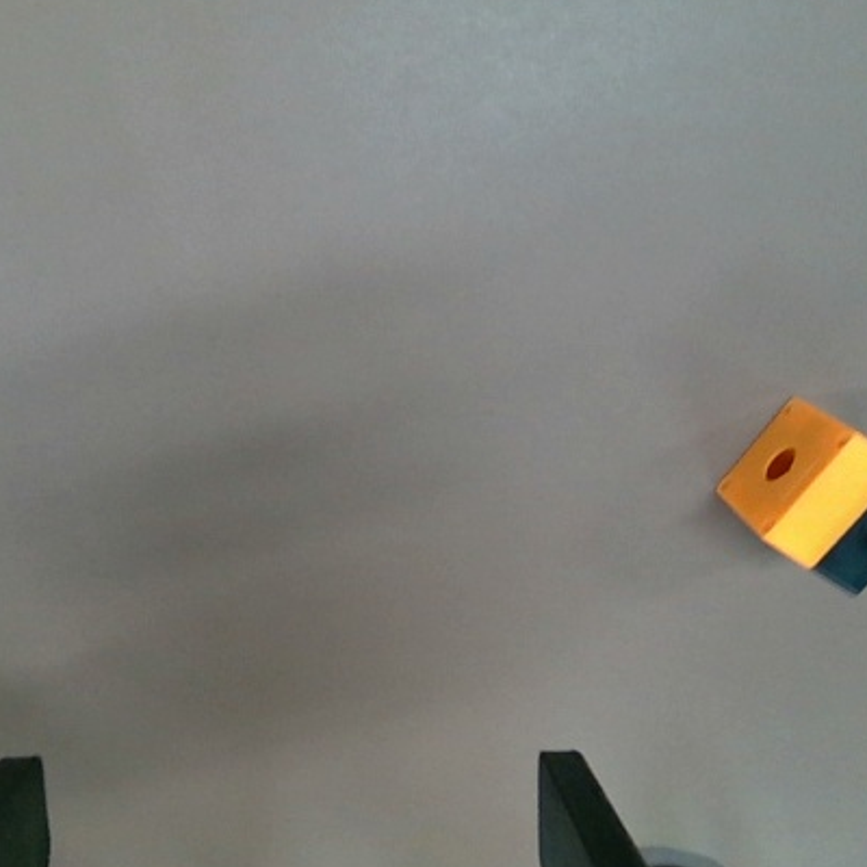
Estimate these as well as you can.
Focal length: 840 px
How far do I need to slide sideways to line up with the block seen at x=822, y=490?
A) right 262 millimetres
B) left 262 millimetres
A

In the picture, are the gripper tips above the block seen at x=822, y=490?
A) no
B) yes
A

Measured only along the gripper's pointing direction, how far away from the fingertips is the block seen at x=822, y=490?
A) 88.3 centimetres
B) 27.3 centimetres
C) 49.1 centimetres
B

